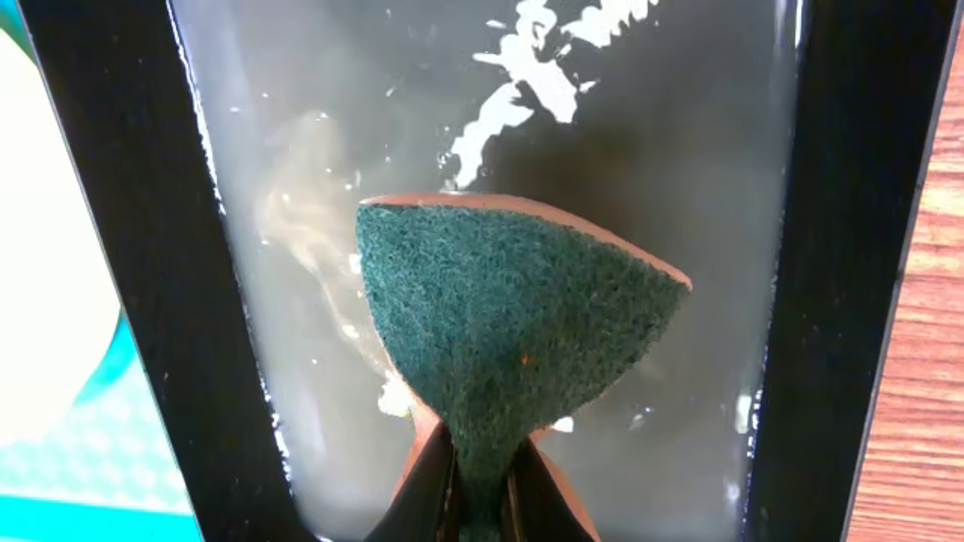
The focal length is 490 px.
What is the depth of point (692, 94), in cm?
12.6
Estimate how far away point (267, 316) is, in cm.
17.4
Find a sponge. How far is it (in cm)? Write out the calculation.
Pixel: (523, 306)
Edges: (357, 229), (575, 409)
Apparent span = √((575 - 357)² + (409 - 229)²) = 283 px
Actual span ≈ 4.7 cm
Depth = focal length · actual span / apparent span = 490 · 4.7 / 283 = 8.1 cm
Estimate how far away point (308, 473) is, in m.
0.20
